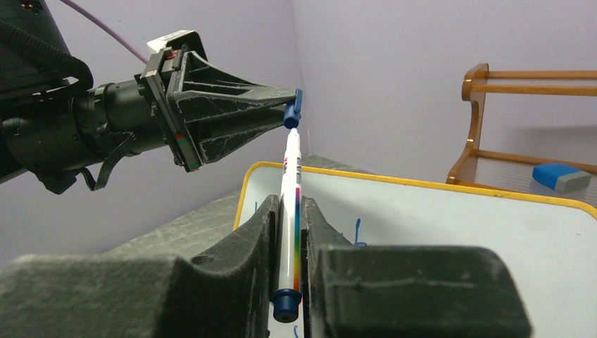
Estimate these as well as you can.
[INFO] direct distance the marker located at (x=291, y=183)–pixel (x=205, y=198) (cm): 72.7
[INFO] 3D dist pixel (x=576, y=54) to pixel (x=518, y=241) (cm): 38.7
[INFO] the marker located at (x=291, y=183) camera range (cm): 15.5
